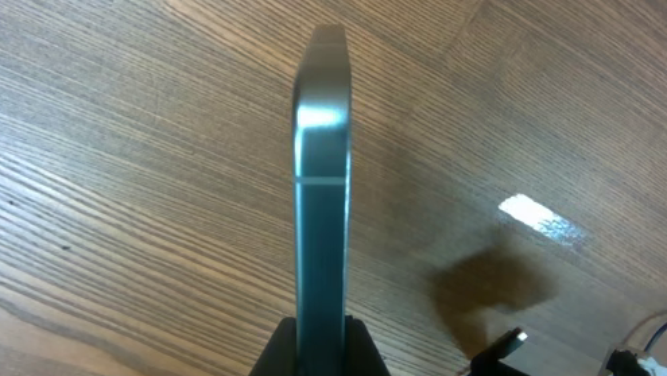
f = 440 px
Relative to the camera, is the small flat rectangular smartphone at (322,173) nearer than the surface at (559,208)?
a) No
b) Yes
b
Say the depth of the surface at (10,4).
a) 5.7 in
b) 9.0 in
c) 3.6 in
b
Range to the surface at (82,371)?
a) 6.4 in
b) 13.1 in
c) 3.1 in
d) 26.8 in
b
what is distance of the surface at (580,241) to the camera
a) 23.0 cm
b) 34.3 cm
b
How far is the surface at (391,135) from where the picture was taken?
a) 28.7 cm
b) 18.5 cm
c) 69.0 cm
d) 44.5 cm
a
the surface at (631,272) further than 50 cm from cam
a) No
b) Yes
a
